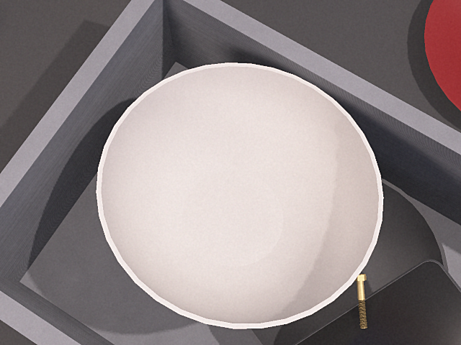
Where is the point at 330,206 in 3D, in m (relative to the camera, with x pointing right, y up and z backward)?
(0.073, -0.025, -0.443)

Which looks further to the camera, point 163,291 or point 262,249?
point 262,249

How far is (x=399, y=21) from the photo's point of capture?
0.566 meters

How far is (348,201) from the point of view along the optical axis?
431 millimetres

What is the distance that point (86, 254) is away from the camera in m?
0.502

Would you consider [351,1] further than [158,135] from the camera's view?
Yes

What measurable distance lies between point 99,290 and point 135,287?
0.096ft

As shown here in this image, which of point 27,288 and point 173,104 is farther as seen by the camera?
point 27,288

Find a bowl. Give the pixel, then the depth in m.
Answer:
(240,195), 0.461 m

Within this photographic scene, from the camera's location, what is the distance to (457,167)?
424 mm

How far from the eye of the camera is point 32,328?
0.372 m

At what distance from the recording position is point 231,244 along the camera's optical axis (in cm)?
44.5

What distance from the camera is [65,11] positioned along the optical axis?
0.567m

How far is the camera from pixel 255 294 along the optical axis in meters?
0.419

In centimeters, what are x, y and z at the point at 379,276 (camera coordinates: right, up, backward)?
(12.1, -8.4, -49.4)

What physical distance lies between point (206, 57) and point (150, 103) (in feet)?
0.325

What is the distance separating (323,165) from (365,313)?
0.360 ft

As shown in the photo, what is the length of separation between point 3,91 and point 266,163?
0.251 m
